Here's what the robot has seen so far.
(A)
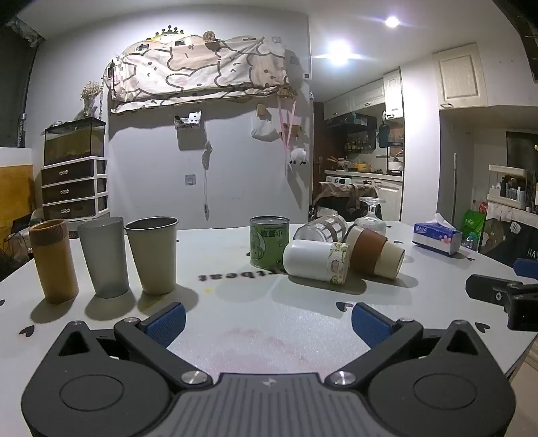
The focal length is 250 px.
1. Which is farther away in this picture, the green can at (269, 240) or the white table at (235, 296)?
the green can
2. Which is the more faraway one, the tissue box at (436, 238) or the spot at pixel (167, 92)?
the spot at pixel (167, 92)
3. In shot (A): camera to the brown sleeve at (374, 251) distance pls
~37.7 cm
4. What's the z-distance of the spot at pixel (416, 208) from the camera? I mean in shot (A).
~181.9 cm
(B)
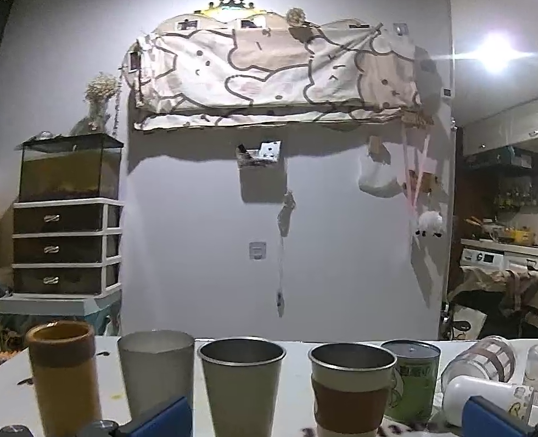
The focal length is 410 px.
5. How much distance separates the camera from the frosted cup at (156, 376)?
~32.9 cm
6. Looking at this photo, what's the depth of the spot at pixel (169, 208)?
~132.2 cm
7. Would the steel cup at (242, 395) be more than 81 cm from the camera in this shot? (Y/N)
N
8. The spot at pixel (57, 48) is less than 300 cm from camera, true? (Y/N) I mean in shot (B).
Y
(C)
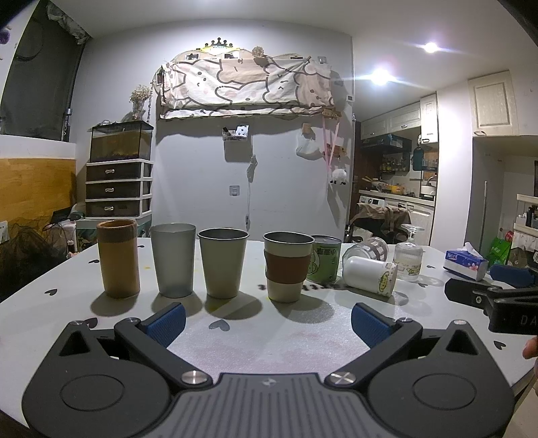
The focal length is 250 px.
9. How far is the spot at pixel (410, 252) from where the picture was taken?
~49.3 cm
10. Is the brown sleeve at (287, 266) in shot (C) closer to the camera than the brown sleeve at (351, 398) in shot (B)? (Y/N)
N
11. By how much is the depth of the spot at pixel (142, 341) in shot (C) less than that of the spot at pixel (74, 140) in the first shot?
80.5 cm
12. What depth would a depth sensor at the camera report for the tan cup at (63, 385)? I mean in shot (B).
~31.9 cm
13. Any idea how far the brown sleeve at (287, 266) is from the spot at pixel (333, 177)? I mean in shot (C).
~107.8 cm
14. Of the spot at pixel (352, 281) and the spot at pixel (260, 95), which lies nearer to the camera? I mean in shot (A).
the spot at pixel (352, 281)
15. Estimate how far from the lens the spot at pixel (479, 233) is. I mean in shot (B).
~318.5 cm
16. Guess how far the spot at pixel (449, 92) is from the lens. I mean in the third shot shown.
~138.9 cm
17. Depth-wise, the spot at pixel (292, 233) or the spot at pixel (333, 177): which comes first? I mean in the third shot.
the spot at pixel (292, 233)
